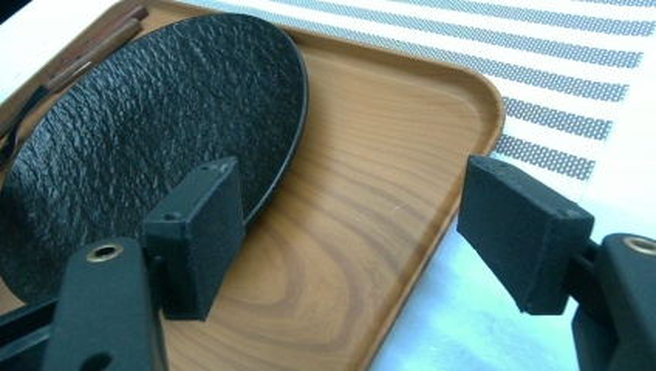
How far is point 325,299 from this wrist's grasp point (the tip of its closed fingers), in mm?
56

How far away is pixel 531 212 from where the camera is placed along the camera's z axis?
77 millimetres

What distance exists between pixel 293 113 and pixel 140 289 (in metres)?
0.132

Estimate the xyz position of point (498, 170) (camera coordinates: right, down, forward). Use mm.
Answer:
(47, -4, 93)

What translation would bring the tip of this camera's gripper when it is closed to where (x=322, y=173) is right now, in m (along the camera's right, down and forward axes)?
(-0.011, -0.013, 0.066)

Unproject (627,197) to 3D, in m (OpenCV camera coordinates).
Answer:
(0.121, 0.005, 0.134)

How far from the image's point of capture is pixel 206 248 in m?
0.078

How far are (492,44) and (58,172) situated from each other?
280 mm

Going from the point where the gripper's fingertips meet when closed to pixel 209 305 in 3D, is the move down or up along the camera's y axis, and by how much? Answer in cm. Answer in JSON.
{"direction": "down", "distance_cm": 2.2}

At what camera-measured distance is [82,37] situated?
316 millimetres

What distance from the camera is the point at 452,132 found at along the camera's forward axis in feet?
0.551

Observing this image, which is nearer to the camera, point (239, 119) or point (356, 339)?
point (356, 339)

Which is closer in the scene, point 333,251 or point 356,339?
point 356,339

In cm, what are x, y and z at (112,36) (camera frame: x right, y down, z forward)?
(-19.4, -13.4, 30.0)

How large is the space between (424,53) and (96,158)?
218 millimetres

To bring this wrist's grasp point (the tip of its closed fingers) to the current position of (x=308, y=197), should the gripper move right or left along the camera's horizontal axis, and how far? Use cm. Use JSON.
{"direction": "left", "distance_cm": 1.8}

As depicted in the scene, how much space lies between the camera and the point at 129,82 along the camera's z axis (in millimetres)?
240

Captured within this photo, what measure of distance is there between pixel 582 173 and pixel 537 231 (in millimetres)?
94

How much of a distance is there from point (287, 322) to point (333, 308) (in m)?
0.022

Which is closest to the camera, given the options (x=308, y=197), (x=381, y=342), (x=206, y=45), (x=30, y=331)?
(x=30, y=331)

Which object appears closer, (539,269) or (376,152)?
(539,269)

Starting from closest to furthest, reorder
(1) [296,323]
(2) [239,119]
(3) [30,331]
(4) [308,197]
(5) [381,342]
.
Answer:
(3) [30,331] → (5) [381,342] → (1) [296,323] → (4) [308,197] → (2) [239,119]

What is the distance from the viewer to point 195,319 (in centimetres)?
7.6

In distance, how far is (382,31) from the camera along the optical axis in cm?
22.5

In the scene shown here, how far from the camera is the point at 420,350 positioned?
12.9 cm

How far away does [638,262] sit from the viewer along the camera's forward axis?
0.062 meters

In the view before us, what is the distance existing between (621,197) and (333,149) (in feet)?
0.419
